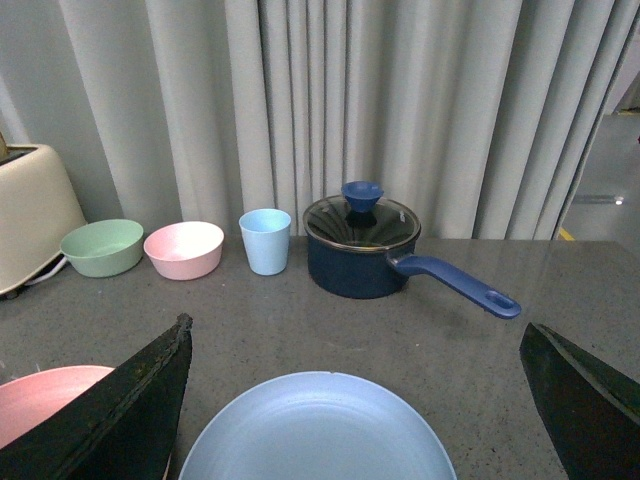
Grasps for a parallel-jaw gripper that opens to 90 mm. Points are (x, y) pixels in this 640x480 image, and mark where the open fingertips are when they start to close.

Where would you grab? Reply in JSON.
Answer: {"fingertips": [[239, 252], [296, 243]]}

